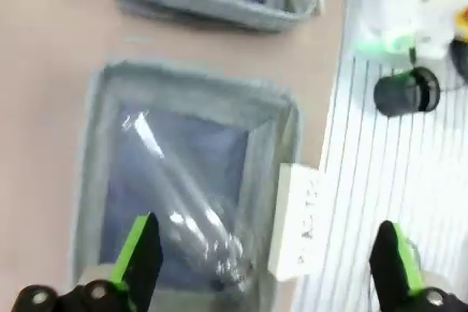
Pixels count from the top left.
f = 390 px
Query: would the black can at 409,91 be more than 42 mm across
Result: Yes
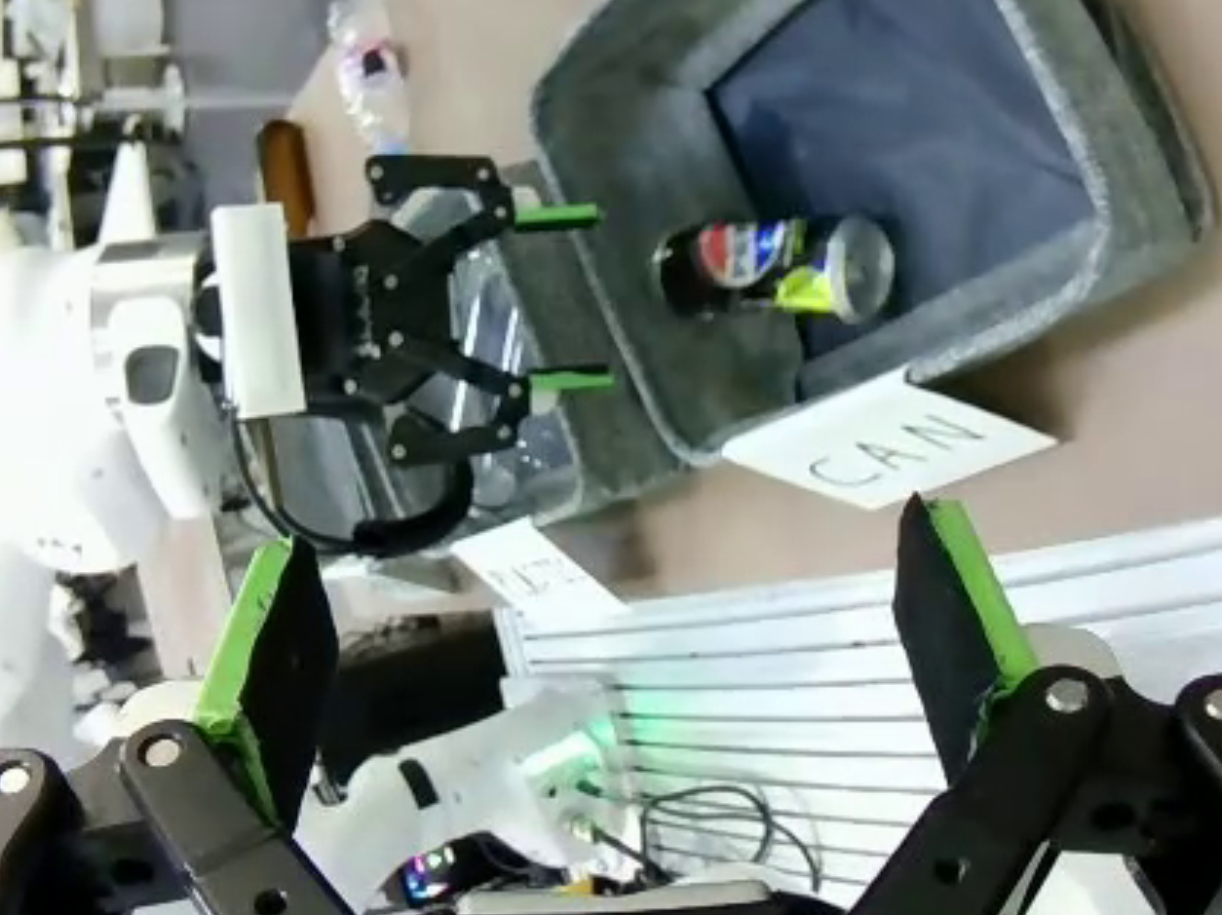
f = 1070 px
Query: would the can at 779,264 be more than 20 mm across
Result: Yes
